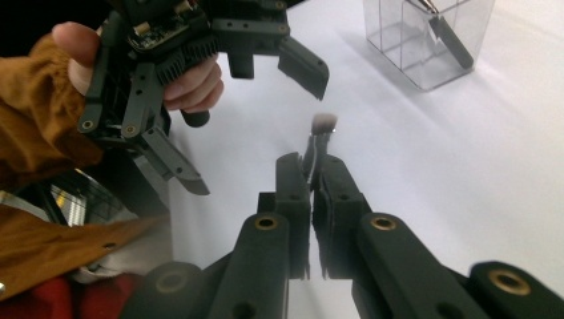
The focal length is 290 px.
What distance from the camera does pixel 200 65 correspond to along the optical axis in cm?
19.8

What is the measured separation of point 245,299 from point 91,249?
37.1cm

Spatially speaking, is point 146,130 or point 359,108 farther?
point 359,108

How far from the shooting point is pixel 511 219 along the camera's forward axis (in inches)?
8.11

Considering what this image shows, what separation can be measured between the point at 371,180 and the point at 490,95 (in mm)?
140

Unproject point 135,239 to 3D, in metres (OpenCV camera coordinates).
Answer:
(-0.182, 0.101, 0.358)

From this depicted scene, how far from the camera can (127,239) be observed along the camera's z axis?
1.152 feet

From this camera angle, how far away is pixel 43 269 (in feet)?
1.002

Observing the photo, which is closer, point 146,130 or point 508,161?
point 146,130

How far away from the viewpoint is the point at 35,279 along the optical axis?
29.5cm

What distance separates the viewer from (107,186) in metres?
0.496

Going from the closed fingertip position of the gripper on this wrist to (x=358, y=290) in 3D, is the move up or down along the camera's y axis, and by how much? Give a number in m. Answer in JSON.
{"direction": "down", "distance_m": 0.028}

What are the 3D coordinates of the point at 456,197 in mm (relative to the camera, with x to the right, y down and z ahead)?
(138, 30, 226)

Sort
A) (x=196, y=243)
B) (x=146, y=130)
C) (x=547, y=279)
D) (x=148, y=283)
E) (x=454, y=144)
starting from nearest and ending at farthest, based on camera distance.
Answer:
(x=148, y=283)
(x=146, y=130)
(x=547, y=279)
(x=454, y=144)
(x=196, y=243)

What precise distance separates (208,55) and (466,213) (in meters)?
0.220

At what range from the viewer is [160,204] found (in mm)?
566

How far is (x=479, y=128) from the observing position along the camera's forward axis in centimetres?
25.4

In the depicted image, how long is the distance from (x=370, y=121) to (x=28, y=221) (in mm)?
437

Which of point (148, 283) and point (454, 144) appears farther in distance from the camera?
point (454, 144)

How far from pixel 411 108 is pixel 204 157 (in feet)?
0.762

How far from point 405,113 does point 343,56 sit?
0.123m

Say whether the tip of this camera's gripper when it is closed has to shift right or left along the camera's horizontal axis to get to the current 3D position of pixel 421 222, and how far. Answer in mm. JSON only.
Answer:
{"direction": "right", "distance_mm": 100}

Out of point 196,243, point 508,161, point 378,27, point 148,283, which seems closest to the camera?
point 148,283

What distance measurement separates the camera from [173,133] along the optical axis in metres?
0.384

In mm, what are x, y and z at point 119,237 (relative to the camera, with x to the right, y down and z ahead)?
(-201, 97, 355)

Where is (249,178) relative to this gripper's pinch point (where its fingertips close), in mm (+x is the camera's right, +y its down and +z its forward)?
(-42, 14, 189)

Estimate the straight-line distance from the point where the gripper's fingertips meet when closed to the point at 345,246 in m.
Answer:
0.038
